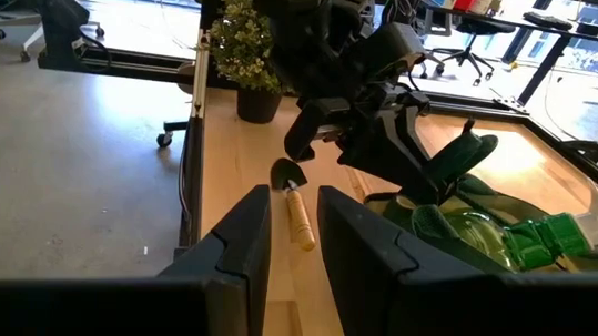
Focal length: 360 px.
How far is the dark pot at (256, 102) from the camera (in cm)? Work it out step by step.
Actual size ~ 6.4 cm
Opposite edges: (238, 105), (276, 108)
Apparent size = sqrt((276 - 238)**2 + (108 - 105)**2) = 38 px
Distance from the camera = focal length * actual size / apparent size = 360 * 6.4 / 38 = 60.6 cm
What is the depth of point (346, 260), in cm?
7.9
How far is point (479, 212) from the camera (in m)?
0.298
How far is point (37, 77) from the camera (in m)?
2.067
